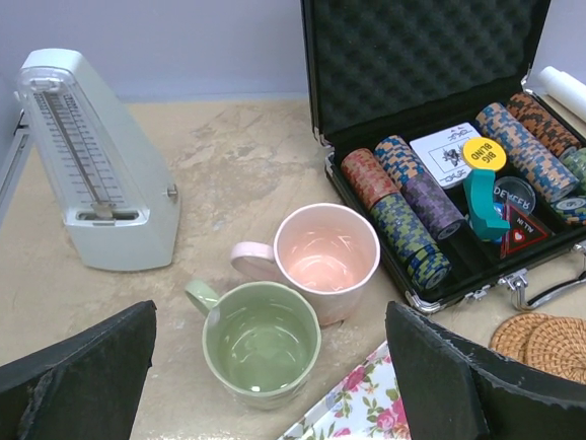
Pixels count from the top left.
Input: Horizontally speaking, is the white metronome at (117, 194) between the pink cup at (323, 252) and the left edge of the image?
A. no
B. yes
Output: B.
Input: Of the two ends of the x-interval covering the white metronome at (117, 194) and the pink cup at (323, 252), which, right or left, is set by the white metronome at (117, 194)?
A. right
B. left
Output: B.
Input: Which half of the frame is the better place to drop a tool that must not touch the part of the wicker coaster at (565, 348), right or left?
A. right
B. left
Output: B.
